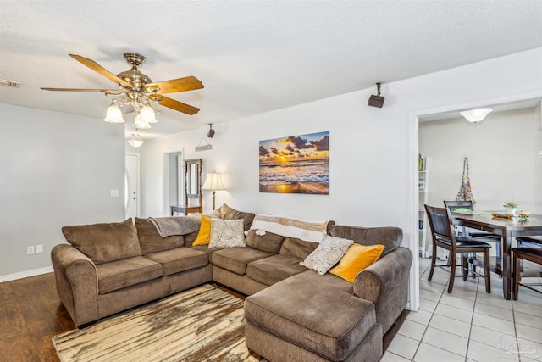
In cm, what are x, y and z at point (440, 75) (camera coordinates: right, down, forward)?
(167, -104, 259)

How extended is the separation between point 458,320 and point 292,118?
2.98 meters

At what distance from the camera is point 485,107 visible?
2.41 m

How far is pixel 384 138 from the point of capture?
295cm

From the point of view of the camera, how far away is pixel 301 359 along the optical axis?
5.59 feet

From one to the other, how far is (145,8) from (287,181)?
8.72 feet

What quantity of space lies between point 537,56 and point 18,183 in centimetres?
615

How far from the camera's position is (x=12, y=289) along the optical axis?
3311 millimetres

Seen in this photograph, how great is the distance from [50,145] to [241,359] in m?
4.25

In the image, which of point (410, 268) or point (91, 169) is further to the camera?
point (91, 169)

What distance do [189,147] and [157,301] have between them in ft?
11.0

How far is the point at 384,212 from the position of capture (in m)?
2.95

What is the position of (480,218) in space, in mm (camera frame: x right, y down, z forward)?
(2665, 474, 3338)

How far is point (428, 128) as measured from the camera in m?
4.80

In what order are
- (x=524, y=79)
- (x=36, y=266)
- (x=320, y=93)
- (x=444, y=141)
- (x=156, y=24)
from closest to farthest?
(x=156, y=24), (x=524, y=79), (x=320, y=93), (x=36, y=266), (x=444, y=141)

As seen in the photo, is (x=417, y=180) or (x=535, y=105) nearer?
(x=417, y=180)

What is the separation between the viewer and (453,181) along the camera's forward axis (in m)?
4.55

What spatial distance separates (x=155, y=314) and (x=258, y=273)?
1.10m

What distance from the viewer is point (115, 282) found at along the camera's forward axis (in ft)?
8.35

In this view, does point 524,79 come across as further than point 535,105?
No

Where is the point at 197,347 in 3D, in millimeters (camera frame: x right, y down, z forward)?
(-592, 1342, 2123)

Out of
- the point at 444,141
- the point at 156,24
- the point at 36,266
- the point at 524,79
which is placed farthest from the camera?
the point at 444,141

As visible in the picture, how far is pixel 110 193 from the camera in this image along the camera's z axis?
183 inches
